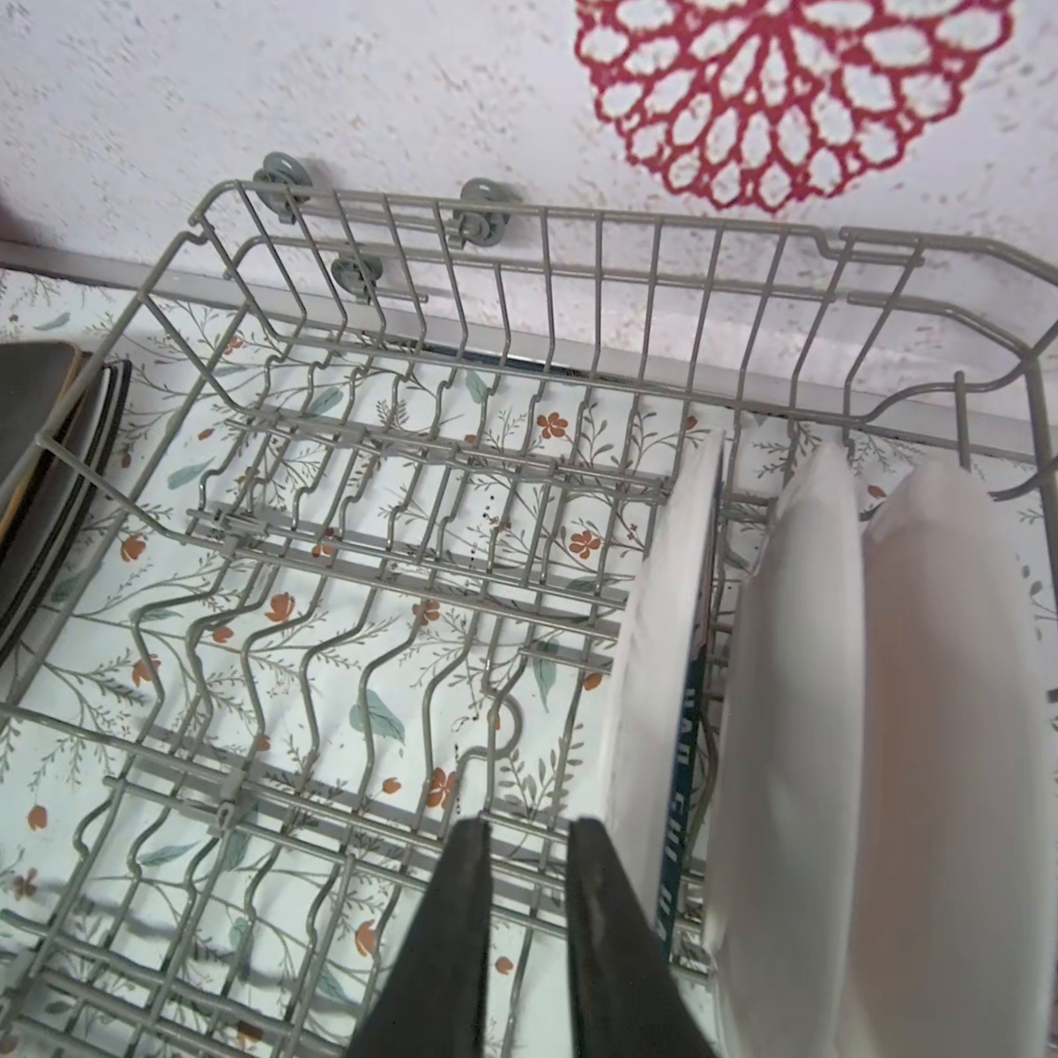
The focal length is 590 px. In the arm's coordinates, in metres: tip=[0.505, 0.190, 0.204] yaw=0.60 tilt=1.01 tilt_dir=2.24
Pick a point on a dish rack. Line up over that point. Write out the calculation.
Dish rack: at (439, 317)
Where the gripper would land: (576, 876)
Offset right in the picture ~ -0.073 m
Offset up in the picture ~ 0.297 m
Picture right, in the arm's axes = (cos(yaw), sin(yaw)) = (cos(0.60), sin(0.60)) = (0.825, 0.565)
Picture up, in the arm's axes = (-sin(yaw), cos(yaw)) = (-0.565, 0.825)
Move = offset right * picture right + offset up * picture up = -0.073 * (0.825, 0.565) + 0.297 * (-0.565, 0.825) = (-0.228, 0.204) m
Goal = tip + move = (0.505, 0.190) + (-0.228, 0.204) = (0.277, 0.394) m
Distance to move = sqrt((-0.228)**2 + 0.204**2) = 0.306 m
Lined up already (within 0.02 m)? 0.306 >= 0.02, so no
